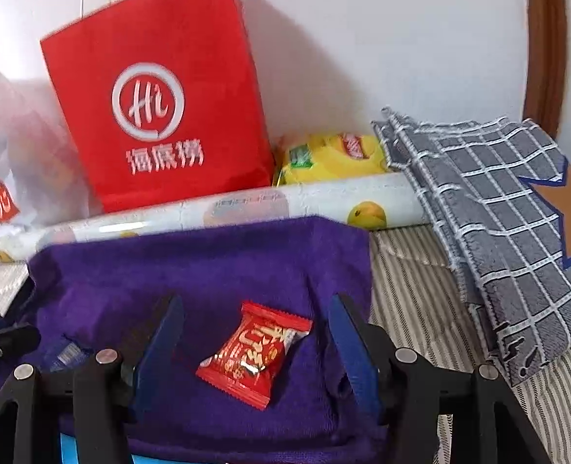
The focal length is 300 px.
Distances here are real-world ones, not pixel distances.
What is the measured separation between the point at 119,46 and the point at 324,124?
28.2 cm

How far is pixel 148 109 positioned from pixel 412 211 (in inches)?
11.39

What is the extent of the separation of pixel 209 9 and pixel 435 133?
11.31 inches

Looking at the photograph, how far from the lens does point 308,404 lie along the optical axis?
16.7cm

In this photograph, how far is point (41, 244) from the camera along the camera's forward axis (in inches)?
11.29

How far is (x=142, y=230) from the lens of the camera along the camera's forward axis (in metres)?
0.286

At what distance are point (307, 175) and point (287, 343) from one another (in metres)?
0.195

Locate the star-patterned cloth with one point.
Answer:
(520, 242)

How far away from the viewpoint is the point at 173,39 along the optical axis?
0.722ft

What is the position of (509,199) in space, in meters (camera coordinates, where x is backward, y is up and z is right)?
(-0.256, 0.032, 0.243)

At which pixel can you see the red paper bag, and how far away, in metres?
(163,116), 0.272 metres

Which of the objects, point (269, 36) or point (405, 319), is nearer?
point (405, 319)

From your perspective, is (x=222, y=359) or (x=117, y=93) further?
(x=117, y=93)

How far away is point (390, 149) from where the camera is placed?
356 millimetres

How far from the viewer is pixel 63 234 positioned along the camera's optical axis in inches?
11.33

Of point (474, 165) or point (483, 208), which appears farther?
point (474, 165)

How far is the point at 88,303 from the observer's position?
0.832 ft

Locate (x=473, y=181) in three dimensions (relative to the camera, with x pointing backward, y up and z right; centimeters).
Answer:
(-27.5, 5.1, 20.4)

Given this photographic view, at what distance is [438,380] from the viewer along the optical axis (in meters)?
0.066
